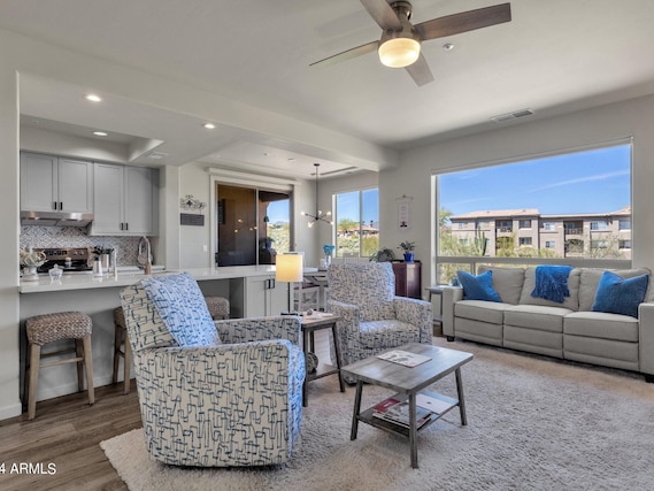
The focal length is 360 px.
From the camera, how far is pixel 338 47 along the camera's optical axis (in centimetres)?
286

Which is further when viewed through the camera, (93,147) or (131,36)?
(93,147)

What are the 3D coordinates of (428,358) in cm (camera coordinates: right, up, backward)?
(66, -73, -235)

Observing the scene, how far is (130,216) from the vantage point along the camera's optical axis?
5.87 metres

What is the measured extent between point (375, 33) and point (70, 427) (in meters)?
3.45

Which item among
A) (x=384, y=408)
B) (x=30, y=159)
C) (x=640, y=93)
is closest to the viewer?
(x=384, y=408)

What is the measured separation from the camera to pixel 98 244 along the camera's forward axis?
587 cm

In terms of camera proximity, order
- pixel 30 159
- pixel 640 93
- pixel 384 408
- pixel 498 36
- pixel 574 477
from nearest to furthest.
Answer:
pixel 574 477 → pixel 384 408 → pixel 498 36 → pixel 640 93 → pixel 30 159

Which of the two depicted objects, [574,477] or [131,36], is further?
[131,36]

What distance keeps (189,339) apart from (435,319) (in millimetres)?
4227

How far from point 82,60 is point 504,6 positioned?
3.10 metres

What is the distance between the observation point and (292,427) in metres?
1.93

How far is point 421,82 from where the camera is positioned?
9.00 ft

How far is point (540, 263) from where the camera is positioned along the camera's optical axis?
15.0ft

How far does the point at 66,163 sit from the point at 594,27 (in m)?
6.26

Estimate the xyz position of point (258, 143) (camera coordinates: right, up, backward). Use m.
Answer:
(-0.84, 1.25, -4.50)

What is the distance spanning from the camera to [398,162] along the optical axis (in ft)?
19.6

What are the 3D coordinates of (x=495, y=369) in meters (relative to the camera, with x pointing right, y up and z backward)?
(1.58, -1.16, -3.35)

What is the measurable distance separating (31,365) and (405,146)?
16.8ft

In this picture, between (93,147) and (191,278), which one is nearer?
(191,278)

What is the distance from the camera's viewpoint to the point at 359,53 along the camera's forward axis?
2.33 meters

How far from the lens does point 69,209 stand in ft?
17.5

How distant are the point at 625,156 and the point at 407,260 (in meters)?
2.95
